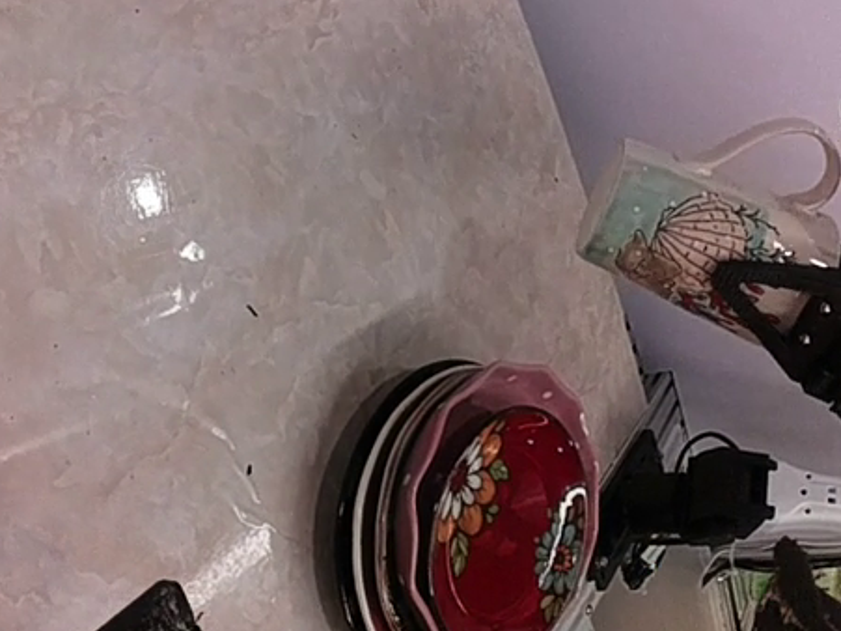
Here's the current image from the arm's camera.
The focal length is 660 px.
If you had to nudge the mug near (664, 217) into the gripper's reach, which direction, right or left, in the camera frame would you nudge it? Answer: left
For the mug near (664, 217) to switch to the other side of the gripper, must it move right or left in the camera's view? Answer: left
